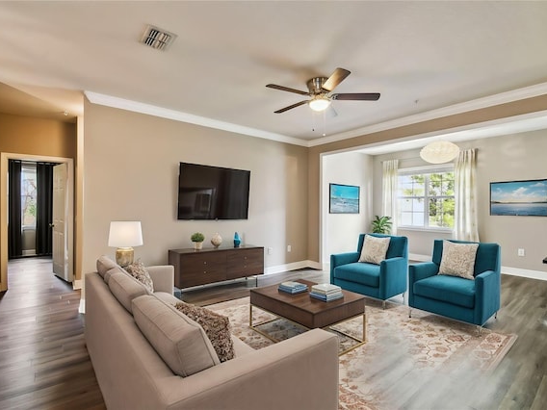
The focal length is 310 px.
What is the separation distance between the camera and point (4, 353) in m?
2.76

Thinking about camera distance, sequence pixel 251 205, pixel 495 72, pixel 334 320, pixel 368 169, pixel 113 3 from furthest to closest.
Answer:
pixel 368 169 > pixel 251 205 > pixel 495 72 > pixel 334 320 > pixel 113 3

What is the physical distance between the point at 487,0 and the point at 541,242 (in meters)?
5.32

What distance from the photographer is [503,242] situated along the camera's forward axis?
19.8 ft

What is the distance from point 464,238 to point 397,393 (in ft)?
17.6

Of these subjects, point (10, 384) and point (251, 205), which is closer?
point (10, 384)

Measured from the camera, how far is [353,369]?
8.05 ft

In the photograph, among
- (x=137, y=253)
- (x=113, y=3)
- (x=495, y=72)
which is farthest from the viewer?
(x=137, y=253)

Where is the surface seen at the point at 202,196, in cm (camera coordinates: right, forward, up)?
(-115, 500, 13)

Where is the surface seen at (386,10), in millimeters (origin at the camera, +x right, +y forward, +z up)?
(842, 2255, 1450)

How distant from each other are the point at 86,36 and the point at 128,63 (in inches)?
19.9

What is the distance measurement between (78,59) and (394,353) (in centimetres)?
411

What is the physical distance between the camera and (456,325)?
3.29 meters

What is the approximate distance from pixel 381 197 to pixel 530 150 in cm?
319

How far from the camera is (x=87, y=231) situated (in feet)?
13.1

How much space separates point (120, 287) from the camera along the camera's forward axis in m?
1.99

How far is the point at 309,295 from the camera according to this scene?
297 cm

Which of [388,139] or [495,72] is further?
[388,139]

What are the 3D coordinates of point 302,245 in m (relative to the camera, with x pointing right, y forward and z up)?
(0.64, 6.59, -0.88)

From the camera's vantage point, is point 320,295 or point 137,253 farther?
point 137,253

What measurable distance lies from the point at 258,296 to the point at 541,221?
5723mm

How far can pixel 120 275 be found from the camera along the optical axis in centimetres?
220

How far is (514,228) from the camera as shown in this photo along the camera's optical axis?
5.89 metres
